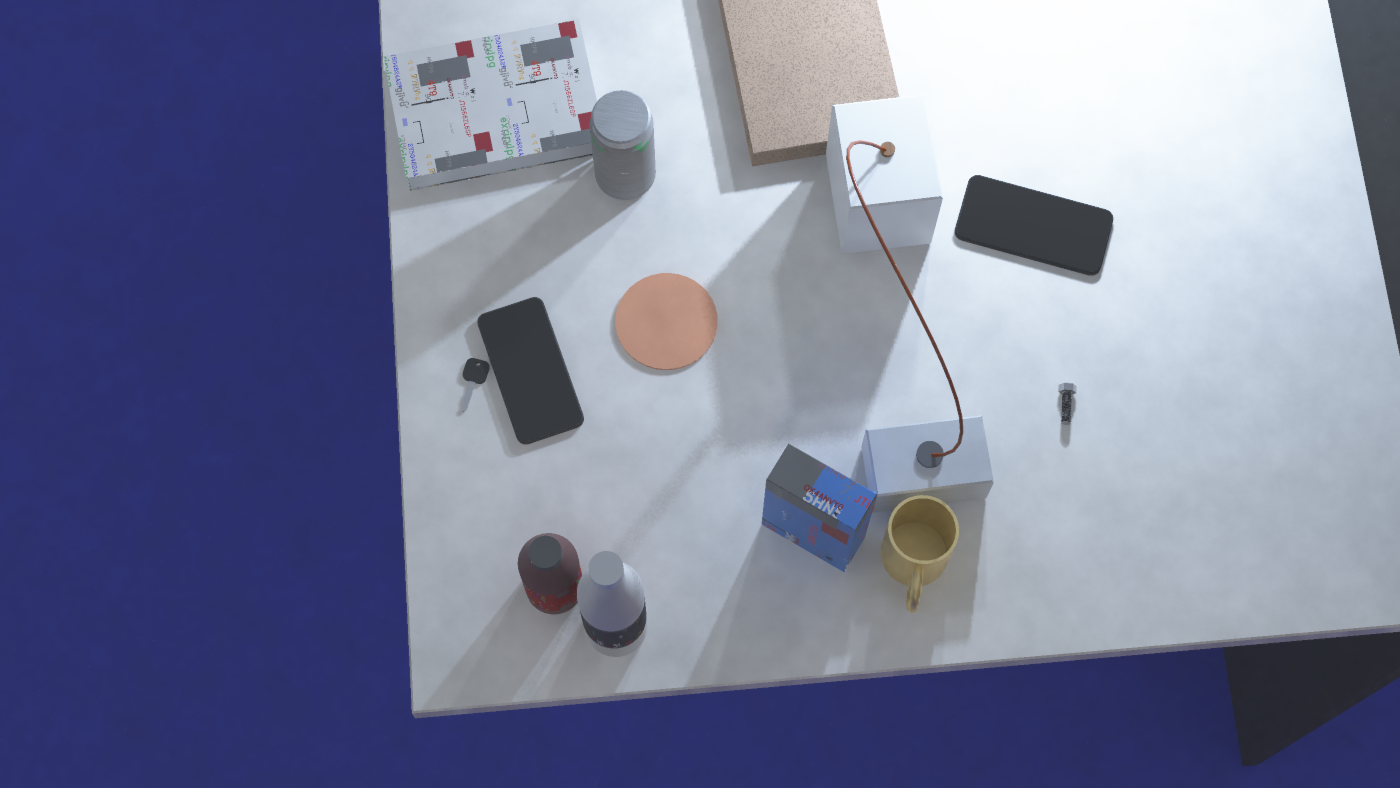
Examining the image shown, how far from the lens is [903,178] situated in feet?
6.79

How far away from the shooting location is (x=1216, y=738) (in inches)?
112.75

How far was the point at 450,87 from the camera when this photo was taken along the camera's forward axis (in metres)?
2.19

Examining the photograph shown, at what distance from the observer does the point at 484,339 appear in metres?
2.13

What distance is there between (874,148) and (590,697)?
1.941ft

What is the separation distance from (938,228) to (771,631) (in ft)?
1.48

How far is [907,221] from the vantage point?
2108 mm

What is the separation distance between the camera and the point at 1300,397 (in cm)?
212.2

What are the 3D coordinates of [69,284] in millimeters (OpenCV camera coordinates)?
(-899, -156, 3068)

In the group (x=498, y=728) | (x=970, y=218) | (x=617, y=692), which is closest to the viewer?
(x=617, y=692)

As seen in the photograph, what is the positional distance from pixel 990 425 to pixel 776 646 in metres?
0.31

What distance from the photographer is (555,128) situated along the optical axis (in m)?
2.18

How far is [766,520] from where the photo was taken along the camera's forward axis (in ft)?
6.75

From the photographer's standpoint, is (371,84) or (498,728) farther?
(371,84)

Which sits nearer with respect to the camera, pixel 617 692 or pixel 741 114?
pixel 617 692

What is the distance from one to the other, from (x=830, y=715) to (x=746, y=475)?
861mm

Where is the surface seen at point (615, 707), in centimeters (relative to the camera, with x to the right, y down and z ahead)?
(-11.3, 41.9, 287.7)
